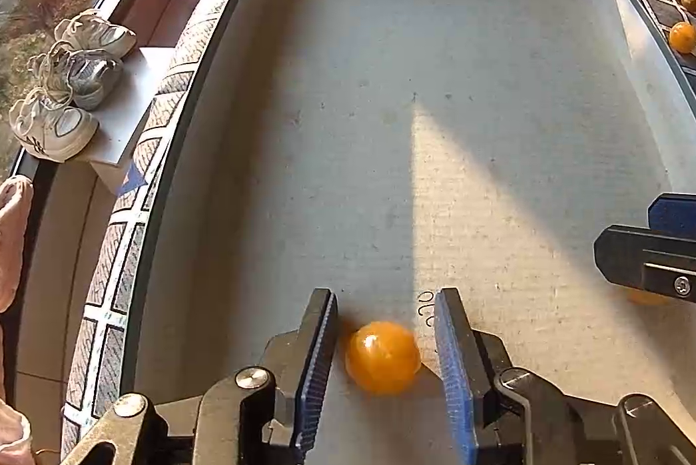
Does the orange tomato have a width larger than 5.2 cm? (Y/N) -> N
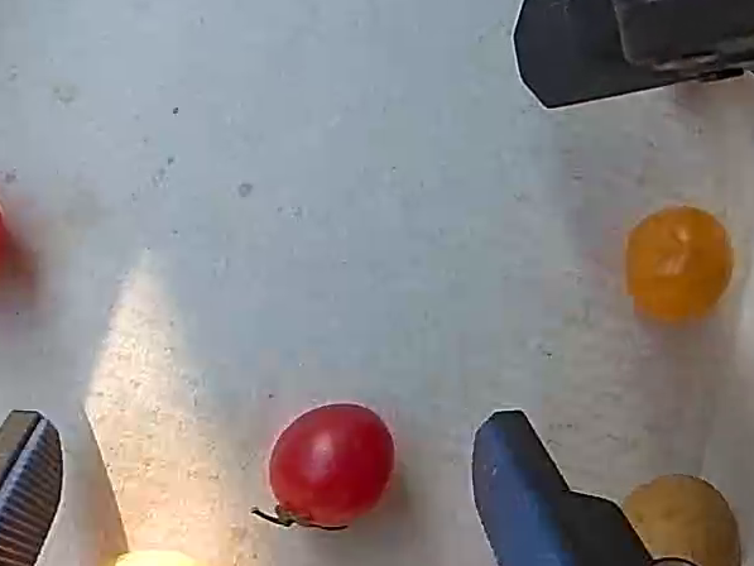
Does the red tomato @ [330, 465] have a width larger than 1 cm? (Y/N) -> Y
